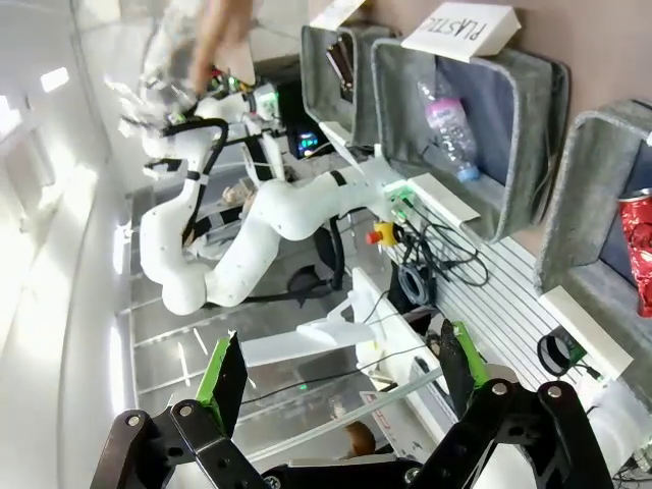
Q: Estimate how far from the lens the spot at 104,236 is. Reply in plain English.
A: I'd estimate 12.1 feet.
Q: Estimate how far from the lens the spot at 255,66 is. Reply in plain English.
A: I'd estimate 5.8 feet.
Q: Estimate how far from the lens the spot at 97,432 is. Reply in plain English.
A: I'd estimate 6.6 feet.
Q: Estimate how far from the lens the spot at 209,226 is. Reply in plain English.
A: I'd estimate 7.8 feet.
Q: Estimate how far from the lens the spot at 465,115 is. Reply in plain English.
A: I'd estimate 1.6 feet.
